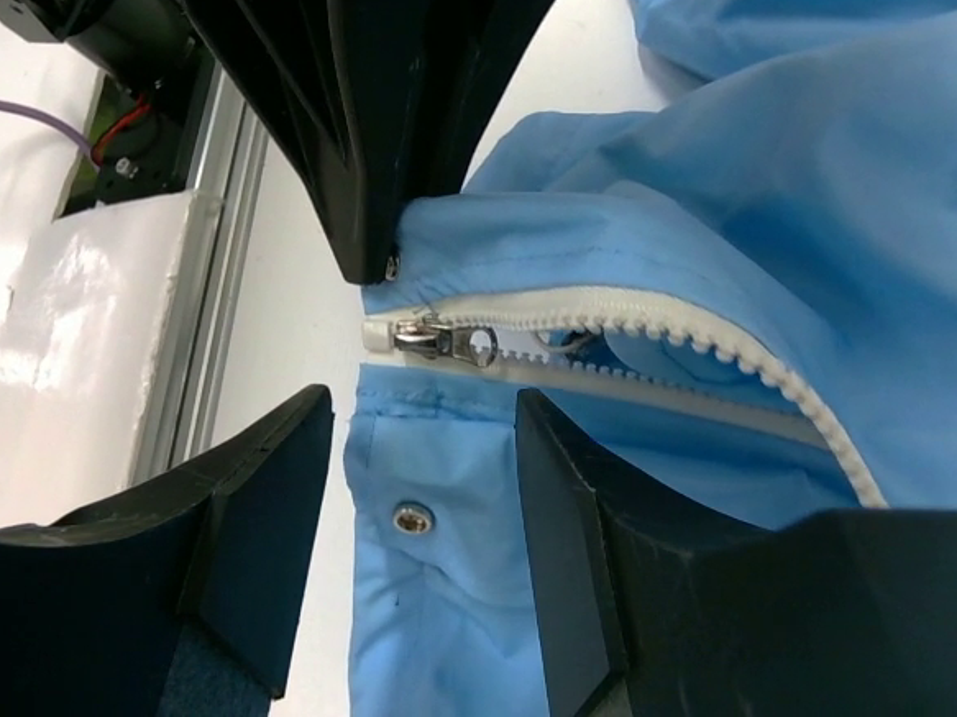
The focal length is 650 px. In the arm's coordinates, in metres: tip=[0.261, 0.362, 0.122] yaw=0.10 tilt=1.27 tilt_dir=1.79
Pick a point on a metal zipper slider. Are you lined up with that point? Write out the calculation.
Metal zipper slider: pixel (425, 338)
Going straight down, the gripper lands at: (449, 417)
Offset right in the image ≈ -0.001 m
Offset up in the image ≈ 0.017 m
Image right, in the arm's axes = (cos(yaw), sin(yaw)) = (cos(0.10), sin(0.10)) = (0.995, 0.100)
Image up, in the arm's axes = (-sin(yaw), cos(yaw)) = (-0.100, 0.995)
Move = offset right × image right + offset up × image up = -0.001 × (0.995, 0.100) + 0.017 × (-0.100, 0.995) = (-0.003, 0.017) m
Target = tip + move = (0.261, 0.362) + (-0.003, 0.017) = (0.258, 0.379) m
Length of the move = √((-0.003)² + 0.017²) = 0.017 m
Lined up (within 0.02 m)? 0.017 < 0.02, so yes
